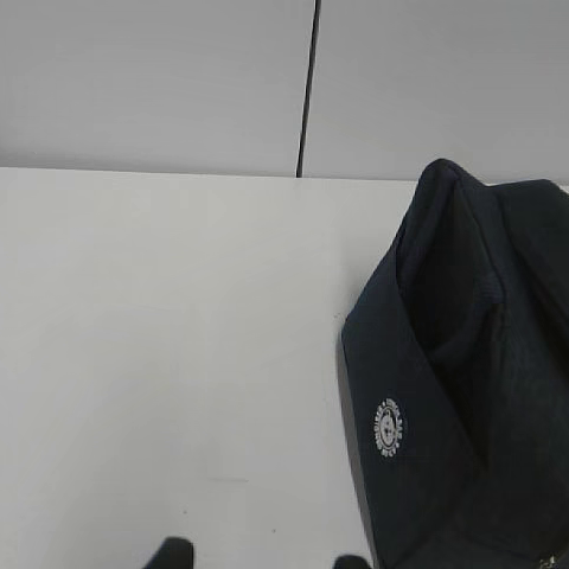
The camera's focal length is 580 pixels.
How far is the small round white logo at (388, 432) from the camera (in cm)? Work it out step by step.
Actual size: about 3.5 cm
Opposite edges: (388, 398), (388, 456)
Apparent size = 456 - 398 = 58 px
Distance = focal length * actual size / apparent size = 580 * 3.5 / 58 = 35.0 cm
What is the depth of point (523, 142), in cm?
64.8
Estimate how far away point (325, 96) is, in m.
0.610
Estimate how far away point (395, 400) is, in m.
0.357
